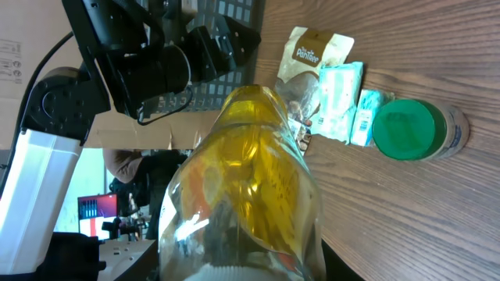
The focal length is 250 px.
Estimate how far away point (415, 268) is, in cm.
32.9
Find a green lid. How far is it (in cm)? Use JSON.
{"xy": [408, 122], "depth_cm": 25.9}
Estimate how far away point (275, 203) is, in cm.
7.0
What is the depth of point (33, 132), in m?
0.26
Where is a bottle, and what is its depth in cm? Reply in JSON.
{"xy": [261, 175], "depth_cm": 7.3}
